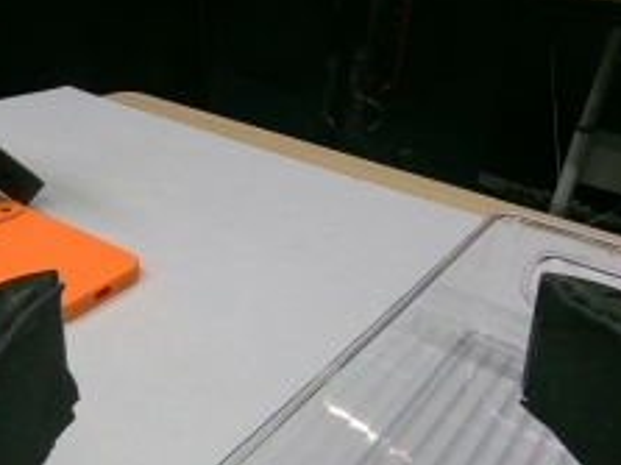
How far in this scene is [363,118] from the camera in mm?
2180

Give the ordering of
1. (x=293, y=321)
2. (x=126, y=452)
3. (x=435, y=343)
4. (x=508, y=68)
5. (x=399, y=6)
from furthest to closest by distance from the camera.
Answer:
(x=399, y=6)
(x=508, y=68)
(x=293, y=321)
(x=435, y=343)
(x=126, y=452)

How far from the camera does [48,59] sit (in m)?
1.338

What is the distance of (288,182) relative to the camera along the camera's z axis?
50.9cm

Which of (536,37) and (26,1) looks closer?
(26,1)

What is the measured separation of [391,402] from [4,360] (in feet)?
0.708

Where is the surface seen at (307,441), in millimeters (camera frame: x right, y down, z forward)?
(-1, 69, 196)

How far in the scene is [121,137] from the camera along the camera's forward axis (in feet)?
1.859

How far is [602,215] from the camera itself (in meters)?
1.930

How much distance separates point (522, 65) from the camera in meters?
1.836

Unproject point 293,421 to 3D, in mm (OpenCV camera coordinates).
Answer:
(-5, 57, 180)

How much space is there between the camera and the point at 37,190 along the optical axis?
41.5 centimetres

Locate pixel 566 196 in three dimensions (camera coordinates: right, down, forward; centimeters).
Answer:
(67.1, -9.2, 168.7)

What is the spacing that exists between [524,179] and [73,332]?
73.52 inches

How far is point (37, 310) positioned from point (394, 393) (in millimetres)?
204

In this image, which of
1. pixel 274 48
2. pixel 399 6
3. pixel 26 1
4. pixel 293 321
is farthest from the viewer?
pixel 399 6

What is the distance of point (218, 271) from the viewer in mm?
374

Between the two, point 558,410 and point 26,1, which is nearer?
point 558,410

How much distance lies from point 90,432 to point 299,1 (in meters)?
1.536

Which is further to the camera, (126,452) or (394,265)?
(394,265)

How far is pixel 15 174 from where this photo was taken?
0.401 metres

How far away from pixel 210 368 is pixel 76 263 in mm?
114

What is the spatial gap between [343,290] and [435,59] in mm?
1725
